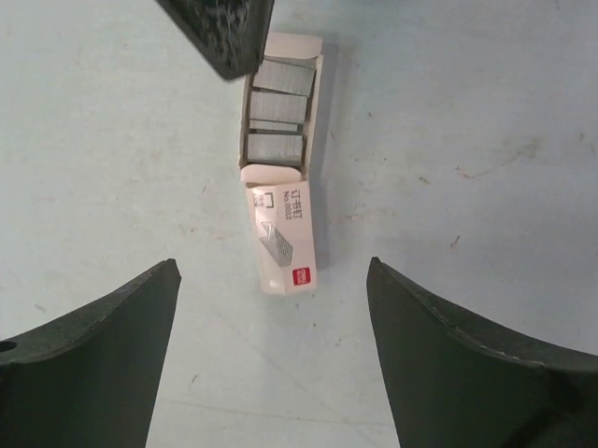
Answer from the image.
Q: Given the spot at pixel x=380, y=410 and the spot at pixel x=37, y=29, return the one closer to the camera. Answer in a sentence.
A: The spot at pixel x=37, y=29 is nearer.
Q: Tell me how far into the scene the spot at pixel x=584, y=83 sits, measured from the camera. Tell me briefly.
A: 191 millimetres.
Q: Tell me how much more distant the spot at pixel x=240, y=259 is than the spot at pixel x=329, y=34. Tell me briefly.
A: 30 millimetres farther.
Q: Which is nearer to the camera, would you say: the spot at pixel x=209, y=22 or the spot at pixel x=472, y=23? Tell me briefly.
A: The spot at pixel x=209, y=22, I think.
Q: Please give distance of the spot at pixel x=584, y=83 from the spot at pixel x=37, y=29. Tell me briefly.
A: Estimated: 251 millimetres.
